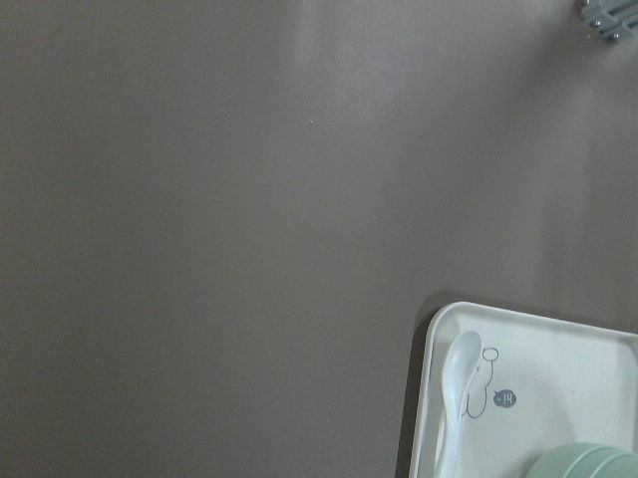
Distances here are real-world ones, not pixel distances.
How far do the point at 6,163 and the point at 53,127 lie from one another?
3.4 centimetres

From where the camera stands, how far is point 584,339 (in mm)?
476

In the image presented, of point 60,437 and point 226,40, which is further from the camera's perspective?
point 226,40

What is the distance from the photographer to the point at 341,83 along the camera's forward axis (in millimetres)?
373

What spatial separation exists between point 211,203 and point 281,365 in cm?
12.8

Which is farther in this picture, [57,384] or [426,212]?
[426,212]

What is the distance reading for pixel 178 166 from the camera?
31.6 cm

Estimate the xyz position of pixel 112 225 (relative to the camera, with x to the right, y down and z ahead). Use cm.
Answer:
(-13.3, -1.0, 29.6)

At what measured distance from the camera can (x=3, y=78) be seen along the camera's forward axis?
276mm

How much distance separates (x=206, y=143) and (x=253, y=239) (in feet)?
0.245

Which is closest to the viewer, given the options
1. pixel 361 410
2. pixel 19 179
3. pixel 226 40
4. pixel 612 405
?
pixel 19 179

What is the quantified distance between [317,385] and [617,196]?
40.3cm

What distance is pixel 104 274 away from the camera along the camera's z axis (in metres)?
0.293

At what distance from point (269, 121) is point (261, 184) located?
0.157 ft

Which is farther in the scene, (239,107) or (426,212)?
(426,212)

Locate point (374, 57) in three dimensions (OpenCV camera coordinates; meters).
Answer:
(0.046, -0.154, 0.387)

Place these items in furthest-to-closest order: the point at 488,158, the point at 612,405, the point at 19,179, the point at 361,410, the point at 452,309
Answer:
1. the point at 612,405
2. the point at 488,158
3. the point at 452,309
4. the point at 361,410
5. the point at 19,179

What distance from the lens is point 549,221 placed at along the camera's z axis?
466 mm

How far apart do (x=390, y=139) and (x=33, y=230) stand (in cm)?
26.9

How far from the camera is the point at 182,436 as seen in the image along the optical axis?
12.11 inches

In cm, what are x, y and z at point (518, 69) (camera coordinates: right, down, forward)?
(19.7, -17.1, 45.8)

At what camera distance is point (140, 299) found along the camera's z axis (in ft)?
0.988

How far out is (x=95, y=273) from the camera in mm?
291
